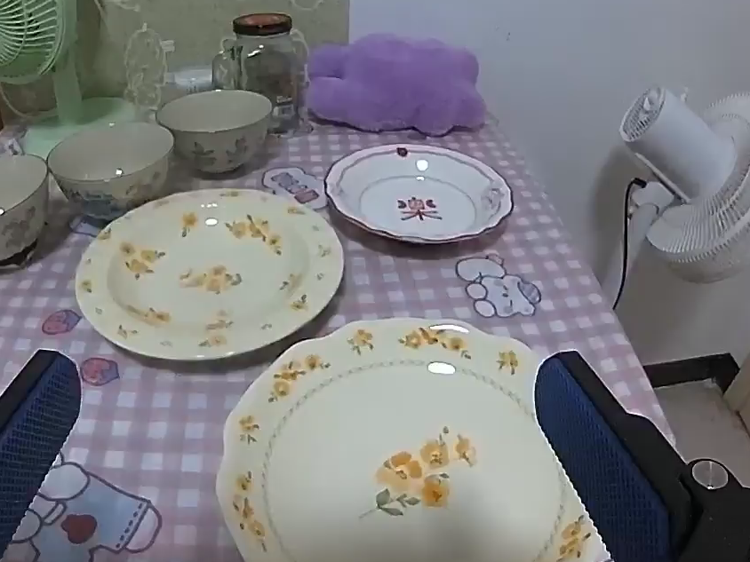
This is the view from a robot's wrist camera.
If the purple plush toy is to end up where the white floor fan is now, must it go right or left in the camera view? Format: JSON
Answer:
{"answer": "right"}
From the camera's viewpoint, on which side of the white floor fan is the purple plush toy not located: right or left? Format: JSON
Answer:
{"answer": "right"}
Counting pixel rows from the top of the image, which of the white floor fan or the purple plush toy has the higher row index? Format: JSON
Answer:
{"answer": "the white floor fan"}
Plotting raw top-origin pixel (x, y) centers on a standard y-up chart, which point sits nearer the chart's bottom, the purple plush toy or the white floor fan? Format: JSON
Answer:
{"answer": "the purple plush toy"}
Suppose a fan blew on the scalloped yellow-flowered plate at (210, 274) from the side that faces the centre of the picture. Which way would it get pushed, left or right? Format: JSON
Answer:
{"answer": "left"}
